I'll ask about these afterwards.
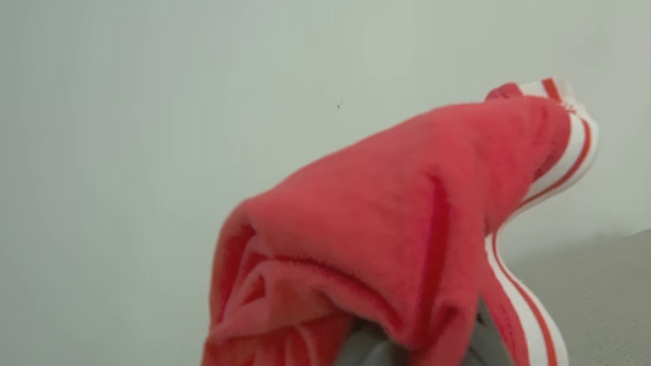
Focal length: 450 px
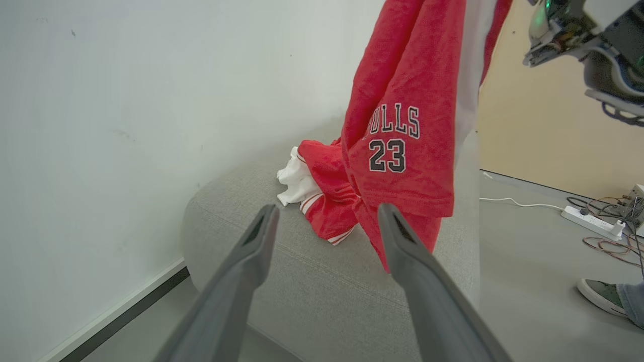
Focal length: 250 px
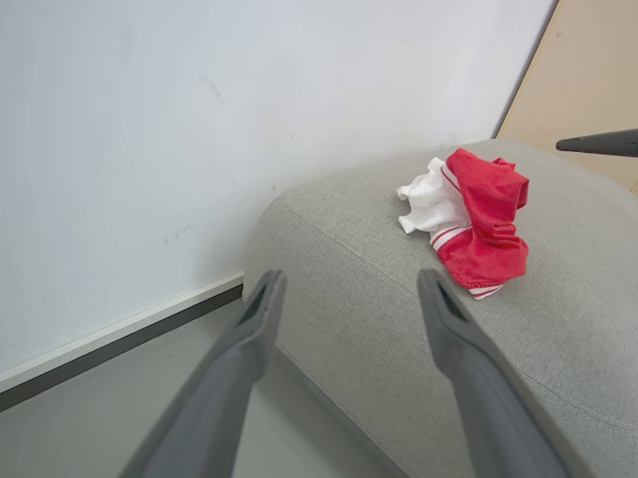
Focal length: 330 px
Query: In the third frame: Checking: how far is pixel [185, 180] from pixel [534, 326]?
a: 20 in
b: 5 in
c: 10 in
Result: a: 20 in
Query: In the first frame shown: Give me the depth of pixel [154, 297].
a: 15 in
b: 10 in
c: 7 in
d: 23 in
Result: d: 23 in
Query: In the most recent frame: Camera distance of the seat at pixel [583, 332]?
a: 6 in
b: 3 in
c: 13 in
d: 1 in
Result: c: 13 in
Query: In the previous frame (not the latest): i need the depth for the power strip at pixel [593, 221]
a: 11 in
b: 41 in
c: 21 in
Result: b: 41 in
